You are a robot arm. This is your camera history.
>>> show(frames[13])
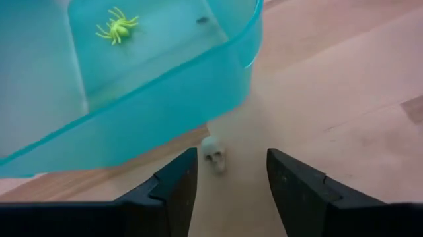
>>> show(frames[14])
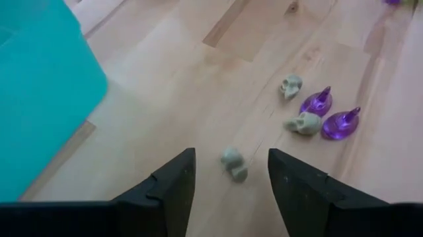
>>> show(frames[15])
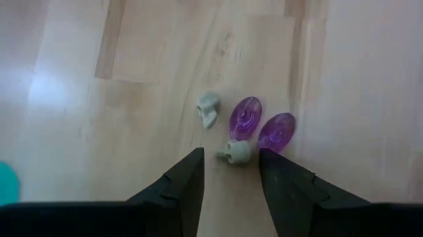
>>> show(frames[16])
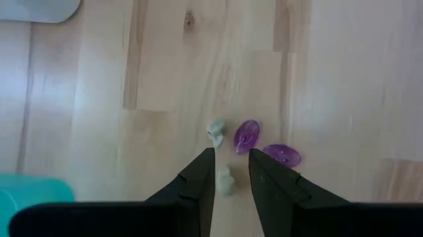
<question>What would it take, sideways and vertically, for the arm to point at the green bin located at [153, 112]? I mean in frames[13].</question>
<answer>Left by 3.3 centimeters, up by 3.0 centimeters.</answer>
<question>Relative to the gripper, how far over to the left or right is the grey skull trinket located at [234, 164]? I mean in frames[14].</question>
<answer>Right by 0.2 centimeters.</answer>
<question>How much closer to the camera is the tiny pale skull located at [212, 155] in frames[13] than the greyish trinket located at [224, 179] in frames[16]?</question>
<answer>2.5 centimeters.</answer>
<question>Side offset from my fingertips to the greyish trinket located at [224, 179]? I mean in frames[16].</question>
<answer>Left by 0.2 centimeters.</answer>
